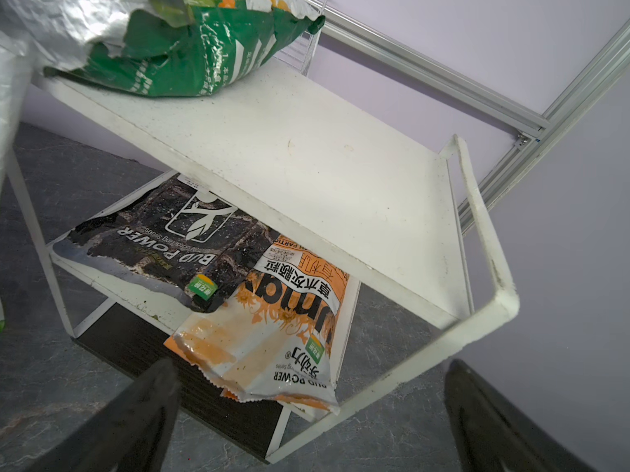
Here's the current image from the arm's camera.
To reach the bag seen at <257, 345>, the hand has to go left.
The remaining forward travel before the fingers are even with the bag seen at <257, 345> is 98 millimeters.
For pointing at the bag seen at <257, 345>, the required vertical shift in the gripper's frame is down.
